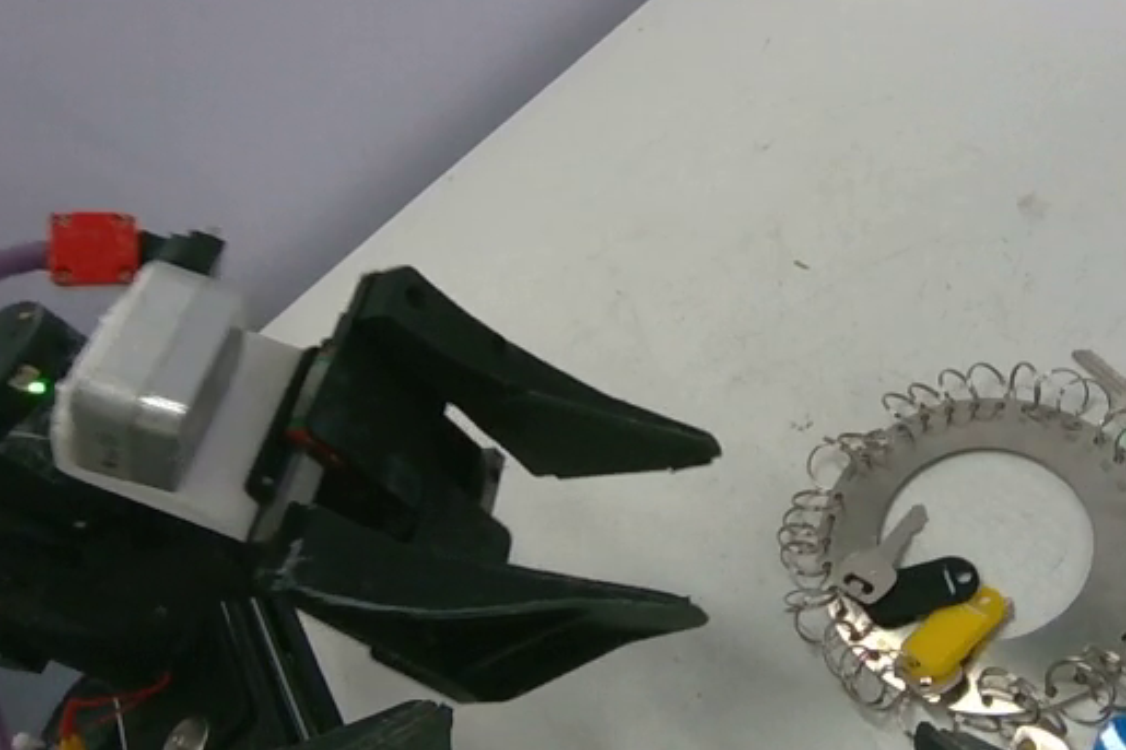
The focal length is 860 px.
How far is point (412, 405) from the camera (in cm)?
25.8
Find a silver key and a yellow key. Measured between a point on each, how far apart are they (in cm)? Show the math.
Silver key: pixel (871, 569), depth ~ 35.5 cm
Yellow key: pixel (943, 639), depth ~ 31.9 cm
Difference across the image ~ 2.5 cm
Depth difference = 35.5 - 31.9 = 3.6 cm
Distance = sqrt(difference across the image**2 + depth difference**2) = sqrt(2.5**2 + 3.6**2) = 4.4 cm
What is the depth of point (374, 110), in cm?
75.4
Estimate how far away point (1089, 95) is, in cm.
47.3
